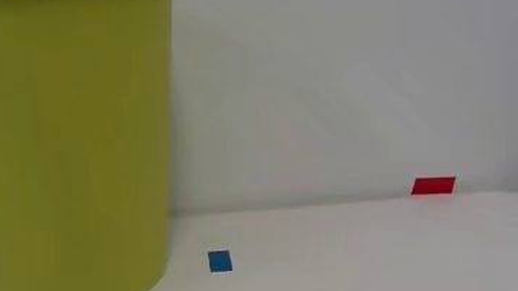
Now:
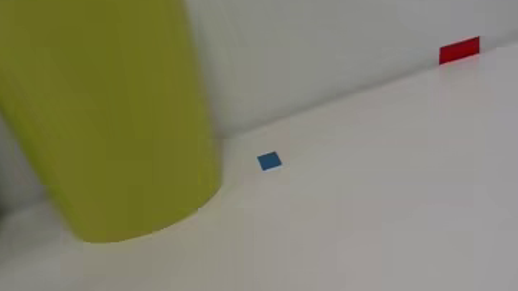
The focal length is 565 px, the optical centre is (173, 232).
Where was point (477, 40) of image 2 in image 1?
[453, 180]
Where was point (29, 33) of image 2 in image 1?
out of view
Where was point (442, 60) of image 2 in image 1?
[416, 191]
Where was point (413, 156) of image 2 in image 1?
out of view
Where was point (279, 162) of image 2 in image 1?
[229, 266]
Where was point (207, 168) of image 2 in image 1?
[153, 257]
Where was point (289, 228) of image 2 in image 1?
out of view
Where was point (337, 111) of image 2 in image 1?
[303, 218]
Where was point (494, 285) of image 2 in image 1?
out of view
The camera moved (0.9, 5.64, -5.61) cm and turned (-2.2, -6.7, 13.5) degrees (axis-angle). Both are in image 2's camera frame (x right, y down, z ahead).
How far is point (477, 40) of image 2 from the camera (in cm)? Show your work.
Same point in image 1: (453, 180)
Lens distortion: small
Without the rotation = (453, 180) rotated by (2.2, 6.7, -13.5) degrees = (518, 77)
Disparity in x = 518 - 477 = 41 px
Pixels from centre = 518 - 173 = 345 px
Depth = (focal length * move right - pixels from centre * move ahead) / disparity = (565 * 0.9 - 345 * (-5.61)) / 41 = (508.5 - (-1935.45)) / 41 = 2443.95 / 41 = 59.6 cm
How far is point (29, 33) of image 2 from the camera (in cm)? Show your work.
Same point in image 1: out of view, so can't triangulate
Depth by eye: about 39.7 cm
